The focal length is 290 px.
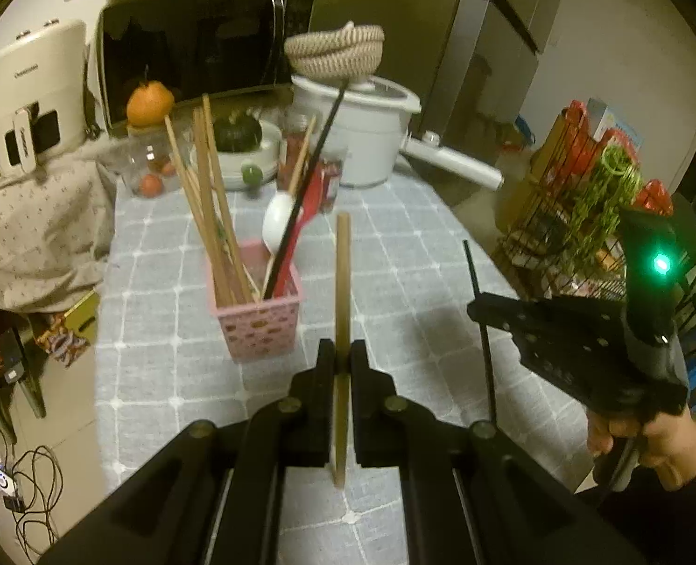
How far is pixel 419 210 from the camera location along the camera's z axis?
1.660ft

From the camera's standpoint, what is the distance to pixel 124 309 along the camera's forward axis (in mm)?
268

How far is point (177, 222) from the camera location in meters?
0.371

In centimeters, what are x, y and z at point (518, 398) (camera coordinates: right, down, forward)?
(21.8, 14.8, 29.6)

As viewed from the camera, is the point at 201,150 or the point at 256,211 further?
the point at 256,211

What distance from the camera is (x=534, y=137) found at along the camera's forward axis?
2008 mm

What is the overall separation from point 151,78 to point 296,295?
0.477m

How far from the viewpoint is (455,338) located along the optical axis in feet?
1.132

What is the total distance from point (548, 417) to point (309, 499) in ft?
1.025

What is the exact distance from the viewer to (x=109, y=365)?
8.81 inches

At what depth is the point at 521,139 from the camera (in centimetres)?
197.6

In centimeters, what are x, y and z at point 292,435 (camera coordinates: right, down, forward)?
(-1.5, 4.2, 7.0)

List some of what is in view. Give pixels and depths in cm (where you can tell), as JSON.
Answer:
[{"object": "white spoon", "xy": [279, 219], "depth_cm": 22.1}, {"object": "red jar", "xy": [328, 177]}, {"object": "grey checked tablecloth", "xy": [400, 245], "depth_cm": 43.8}, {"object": "long handle", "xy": [456, 161], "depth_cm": 47.4}, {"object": "woven basket", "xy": [334, 47], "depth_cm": 33.0}, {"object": "pink utensil holder", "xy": [256, 317], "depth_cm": 22.3}]

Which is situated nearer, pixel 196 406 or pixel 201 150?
pixel 201 150

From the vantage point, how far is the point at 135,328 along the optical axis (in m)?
0.259

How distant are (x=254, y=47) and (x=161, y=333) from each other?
548 mm

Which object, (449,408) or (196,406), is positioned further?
(449,408)

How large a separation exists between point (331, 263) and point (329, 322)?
92 mm
